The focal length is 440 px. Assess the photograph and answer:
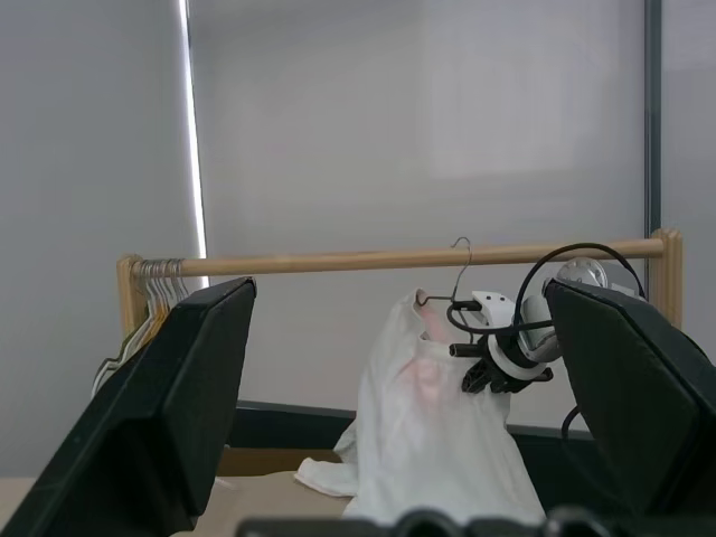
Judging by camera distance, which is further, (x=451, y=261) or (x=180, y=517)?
(x=451, y=261)

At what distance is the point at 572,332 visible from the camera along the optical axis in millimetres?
97

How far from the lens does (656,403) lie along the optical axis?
0.068 meters

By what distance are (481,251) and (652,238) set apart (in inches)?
10.17

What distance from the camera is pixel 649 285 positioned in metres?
0.642

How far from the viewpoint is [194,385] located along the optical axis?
0.226 ft

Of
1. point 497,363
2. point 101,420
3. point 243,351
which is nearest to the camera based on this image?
point 101,420

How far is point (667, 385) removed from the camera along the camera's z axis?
0.065 metres

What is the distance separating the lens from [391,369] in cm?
62.0

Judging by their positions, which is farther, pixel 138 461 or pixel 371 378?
pixel 371 378

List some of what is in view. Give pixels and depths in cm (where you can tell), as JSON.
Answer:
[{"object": "shorts", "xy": [431, 449]}, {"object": "wooden rail", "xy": [335, 261], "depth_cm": 73.4}]

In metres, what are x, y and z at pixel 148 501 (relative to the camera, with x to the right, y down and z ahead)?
(-0.031, 0.035, 0.067)

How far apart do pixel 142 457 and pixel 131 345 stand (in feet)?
2.520

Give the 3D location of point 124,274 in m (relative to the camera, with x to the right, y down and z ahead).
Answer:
(-0.409, 0.011, 0.784)

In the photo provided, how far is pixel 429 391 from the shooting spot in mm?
582

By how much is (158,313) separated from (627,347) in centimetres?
81.6

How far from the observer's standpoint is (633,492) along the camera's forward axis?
2.92 inches
